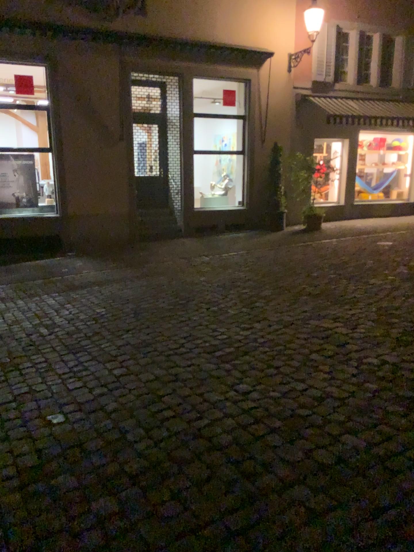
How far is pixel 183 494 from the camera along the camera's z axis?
2236mm

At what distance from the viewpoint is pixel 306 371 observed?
357 cm

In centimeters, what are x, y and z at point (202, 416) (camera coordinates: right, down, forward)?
(-2, 95, 297)

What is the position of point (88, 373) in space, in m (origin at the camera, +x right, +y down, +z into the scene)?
(-0.97, 0.85, 3.76)

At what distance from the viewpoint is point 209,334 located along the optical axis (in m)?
4.55

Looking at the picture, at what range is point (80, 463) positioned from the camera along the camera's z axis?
8.38ft

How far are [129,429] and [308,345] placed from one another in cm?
191

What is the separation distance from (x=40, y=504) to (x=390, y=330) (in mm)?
3370

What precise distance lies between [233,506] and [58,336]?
310 centimetres

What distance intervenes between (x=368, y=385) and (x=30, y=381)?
8.52ft

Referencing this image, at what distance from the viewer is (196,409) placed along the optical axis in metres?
3.06

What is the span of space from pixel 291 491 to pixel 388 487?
46 cm

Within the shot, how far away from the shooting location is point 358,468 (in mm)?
2346

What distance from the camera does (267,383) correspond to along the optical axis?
3.39m

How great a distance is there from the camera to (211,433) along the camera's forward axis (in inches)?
109

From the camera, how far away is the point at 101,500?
224 cm

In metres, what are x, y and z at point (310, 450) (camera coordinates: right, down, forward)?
(0.58, 1.00, 2.53)
